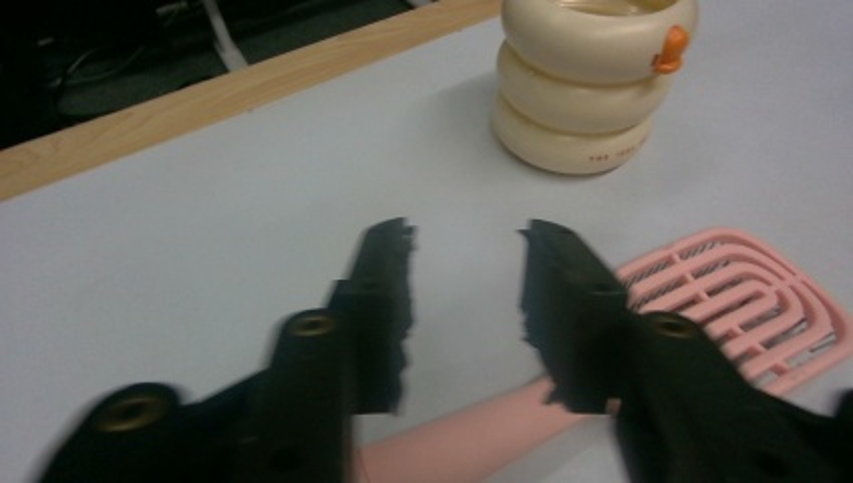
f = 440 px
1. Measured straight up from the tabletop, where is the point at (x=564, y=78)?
6.9 centimetres
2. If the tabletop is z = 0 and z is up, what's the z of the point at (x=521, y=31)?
8.6 centimetres
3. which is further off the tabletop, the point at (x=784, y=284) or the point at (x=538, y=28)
the point at (x=538, y=28)
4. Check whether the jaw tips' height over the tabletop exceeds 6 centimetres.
yes
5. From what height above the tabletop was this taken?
20.2 centimetres
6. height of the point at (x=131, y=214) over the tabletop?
0.0 centimetres
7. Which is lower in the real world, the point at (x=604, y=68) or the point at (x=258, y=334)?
the point at (x=258, y=334)
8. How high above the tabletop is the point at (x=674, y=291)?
3.4 centimetres
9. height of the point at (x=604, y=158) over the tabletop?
1.8 centimetres
